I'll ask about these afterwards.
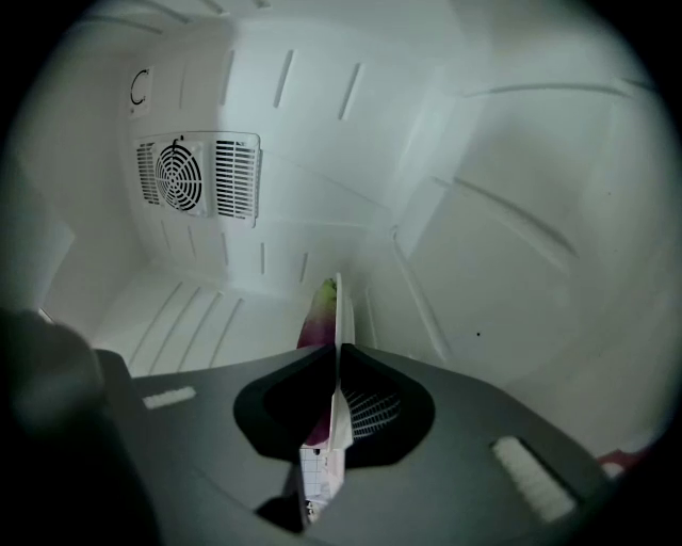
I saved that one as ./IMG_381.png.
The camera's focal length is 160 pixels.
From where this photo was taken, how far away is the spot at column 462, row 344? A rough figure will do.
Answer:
around 6 cm
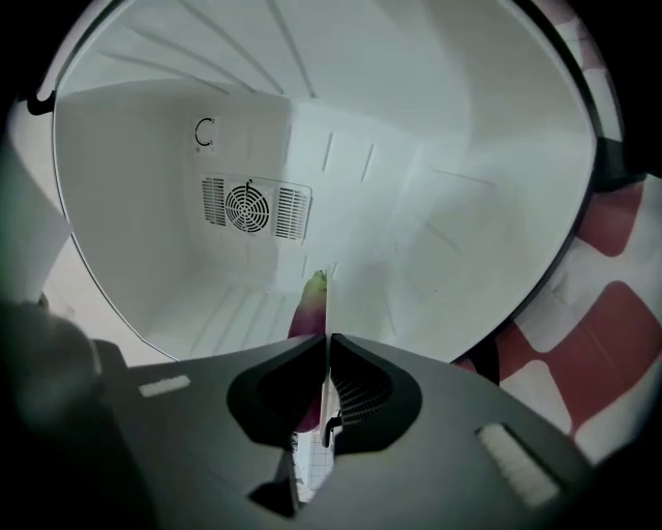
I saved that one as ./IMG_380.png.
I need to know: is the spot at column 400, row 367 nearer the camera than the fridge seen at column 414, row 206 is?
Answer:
yep
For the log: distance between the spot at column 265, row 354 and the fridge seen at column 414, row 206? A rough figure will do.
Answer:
around 25 cm
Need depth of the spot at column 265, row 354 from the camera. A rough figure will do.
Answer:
around 7 cm
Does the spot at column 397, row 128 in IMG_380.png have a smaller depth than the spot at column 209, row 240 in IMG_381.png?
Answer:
yep
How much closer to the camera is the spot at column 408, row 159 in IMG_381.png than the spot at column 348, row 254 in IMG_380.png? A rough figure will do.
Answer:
16 cm
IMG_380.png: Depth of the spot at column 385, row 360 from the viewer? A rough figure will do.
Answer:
around 7 cm
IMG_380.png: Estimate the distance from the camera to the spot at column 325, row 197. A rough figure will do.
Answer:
around 24 cm
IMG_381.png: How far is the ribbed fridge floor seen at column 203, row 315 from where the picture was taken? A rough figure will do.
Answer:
around 20 cm
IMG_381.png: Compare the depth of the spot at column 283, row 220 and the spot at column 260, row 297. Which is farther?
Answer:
the spot at column 260, row 297
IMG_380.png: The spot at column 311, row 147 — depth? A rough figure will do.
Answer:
around 20 cm
